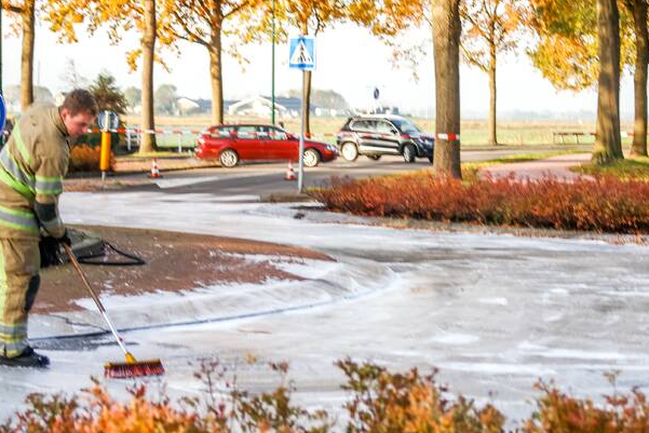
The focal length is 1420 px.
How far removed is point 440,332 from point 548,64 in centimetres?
5464

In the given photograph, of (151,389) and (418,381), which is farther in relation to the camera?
(151,389)

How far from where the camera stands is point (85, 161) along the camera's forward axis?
36.6m

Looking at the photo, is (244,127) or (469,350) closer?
(469,350)

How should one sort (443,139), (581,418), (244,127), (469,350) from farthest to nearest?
(244,127) > (443,139) > (469,350) > (581,418)

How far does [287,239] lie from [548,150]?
45.8 m

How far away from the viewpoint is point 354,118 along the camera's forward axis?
51.8 metres

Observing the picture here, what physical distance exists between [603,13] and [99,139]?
56.0ft

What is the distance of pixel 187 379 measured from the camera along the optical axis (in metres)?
8.83

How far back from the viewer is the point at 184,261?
14552 millimetres

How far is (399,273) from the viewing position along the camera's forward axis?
15.2m

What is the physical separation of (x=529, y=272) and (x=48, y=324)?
19.7ft

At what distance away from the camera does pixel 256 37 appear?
5508 centimetres

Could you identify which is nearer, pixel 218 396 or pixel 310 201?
pixel 218 396

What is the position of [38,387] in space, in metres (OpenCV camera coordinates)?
(-1.71, 1.02, 8.66)

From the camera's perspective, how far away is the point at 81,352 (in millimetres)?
9934

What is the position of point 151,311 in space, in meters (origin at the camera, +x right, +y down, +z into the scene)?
(-1.39, 0.76, 11.56)

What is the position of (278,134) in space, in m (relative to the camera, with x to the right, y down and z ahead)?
(-1.51, -2.69, 46.57)

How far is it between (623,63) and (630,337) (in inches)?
1988

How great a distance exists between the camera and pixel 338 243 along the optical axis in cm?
1852

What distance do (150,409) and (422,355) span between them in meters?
4.73

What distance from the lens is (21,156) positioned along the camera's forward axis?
9.14 metres

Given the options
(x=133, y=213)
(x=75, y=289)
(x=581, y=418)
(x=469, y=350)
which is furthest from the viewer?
(x=133, y=213)
